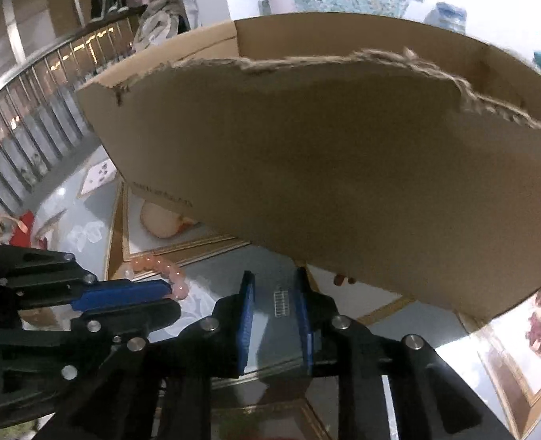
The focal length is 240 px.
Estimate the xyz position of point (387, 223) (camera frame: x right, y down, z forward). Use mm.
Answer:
(44, 1, 84)

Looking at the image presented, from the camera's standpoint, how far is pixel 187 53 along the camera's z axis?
19.5 cm

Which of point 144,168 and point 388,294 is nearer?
point 388,294

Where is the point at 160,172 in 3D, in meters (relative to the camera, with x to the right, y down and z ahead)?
(-0.070, -0.030, 0.142)

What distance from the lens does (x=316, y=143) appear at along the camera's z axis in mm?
73

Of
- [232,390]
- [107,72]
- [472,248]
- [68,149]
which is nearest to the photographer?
[472,248]

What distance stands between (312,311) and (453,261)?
64 mm

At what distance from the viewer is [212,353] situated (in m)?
0.071

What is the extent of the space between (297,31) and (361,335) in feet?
0.951

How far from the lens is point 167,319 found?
0.118 m

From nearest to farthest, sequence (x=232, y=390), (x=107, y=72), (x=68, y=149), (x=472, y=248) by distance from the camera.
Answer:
(x=472, y=248)
(x=232, y=390)
(x=107, y=72)
(x=68, y=149)

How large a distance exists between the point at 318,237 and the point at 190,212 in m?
0.096

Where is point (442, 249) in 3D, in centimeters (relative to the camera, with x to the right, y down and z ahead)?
(6.8, 1.2, 7.8)

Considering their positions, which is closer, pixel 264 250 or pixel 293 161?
pixel 293 161

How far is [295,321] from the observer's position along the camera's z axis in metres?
0.121

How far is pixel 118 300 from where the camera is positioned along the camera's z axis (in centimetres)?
10.8

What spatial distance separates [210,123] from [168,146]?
4.0 centimetres

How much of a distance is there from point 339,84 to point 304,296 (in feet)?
0.265

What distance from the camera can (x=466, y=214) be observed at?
0.200ft

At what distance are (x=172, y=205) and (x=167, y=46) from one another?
0.509ft

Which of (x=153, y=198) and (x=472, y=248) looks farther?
(x=153, y=198)

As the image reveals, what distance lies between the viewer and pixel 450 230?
0.070m

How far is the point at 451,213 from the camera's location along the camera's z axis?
2.56 inches
